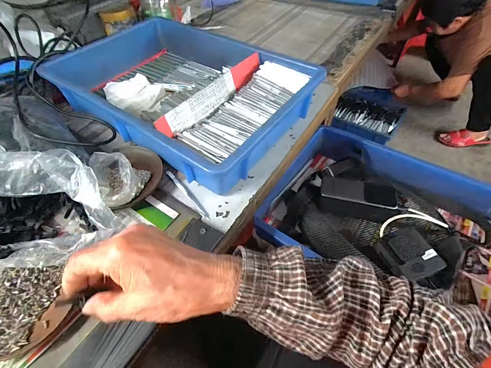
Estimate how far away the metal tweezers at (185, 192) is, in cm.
37.7
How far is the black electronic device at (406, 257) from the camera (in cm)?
41.7
